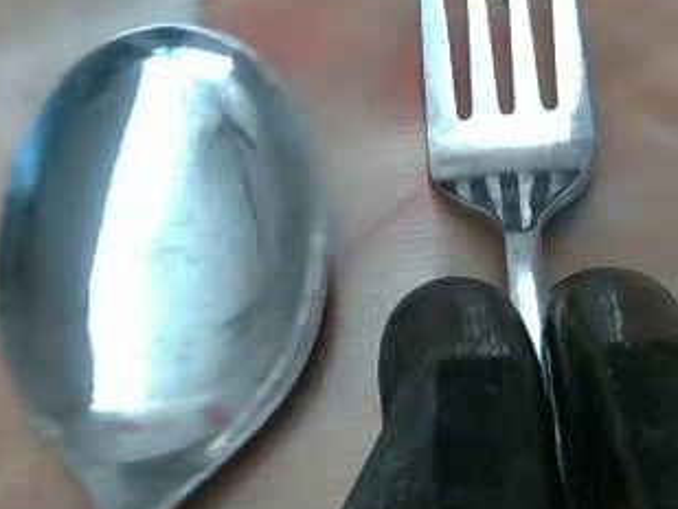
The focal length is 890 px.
Check: the fork at (512, 143) nearer than 21 cm to camera? Answer: Yes
Find which of the spot at pixel (55, 417) and the spot at pixel (328, 20) lies farther from the camera. Answer: The spot at pixel (328, 20)
How far off is the spot at pixel (152, 36) from whoever took this picture? Answer: 11.6 cm
i need the depth for the spot at pixel (161, 266) Answer: 10.5 cm
8 cm: is the spot at pixel (532, 148) farther than that from the camera? Answer: Yes
What is the direct line distance between the spot at pixel (88, 163) and the fork at (512, 143)? Answer: 5.8 cm
How far does the spot at pixel (209, 38) lie from the point of view of this shot? Answer: 11.5 cm
